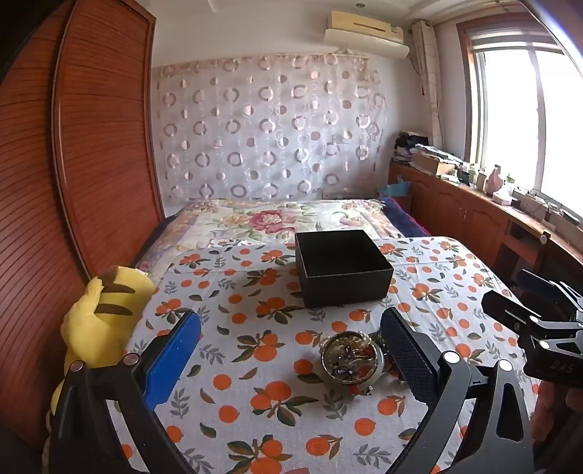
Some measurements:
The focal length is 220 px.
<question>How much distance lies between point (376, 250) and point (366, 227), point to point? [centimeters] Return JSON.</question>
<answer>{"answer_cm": 87.4}</answer>
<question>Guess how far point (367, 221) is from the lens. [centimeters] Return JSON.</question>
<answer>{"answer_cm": 124.3}</answer>
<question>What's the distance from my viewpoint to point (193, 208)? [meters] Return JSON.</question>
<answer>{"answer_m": 1.333}</answer>
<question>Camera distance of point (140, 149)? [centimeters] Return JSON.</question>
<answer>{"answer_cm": 92.5}</answer>
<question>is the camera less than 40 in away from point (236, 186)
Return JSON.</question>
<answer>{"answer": false}</answer>
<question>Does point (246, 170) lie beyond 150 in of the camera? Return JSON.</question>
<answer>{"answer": false}</answer>
